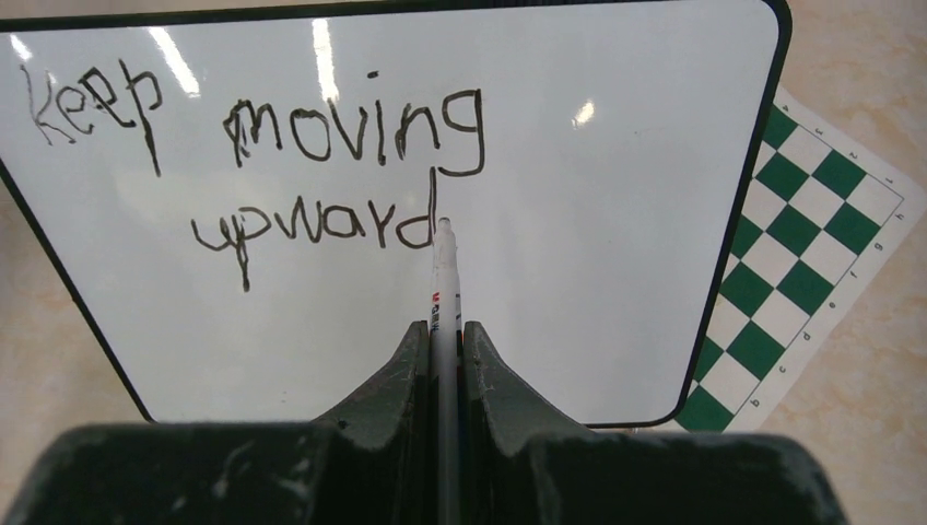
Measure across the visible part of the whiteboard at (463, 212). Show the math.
True size ≈ 40.9 cm
Edge pixels: (25, 212), (731, 212)
Apparent size = 731 − 25 = 706 px
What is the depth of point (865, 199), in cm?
42.7
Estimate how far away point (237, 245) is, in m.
0.28
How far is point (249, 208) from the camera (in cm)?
27.1
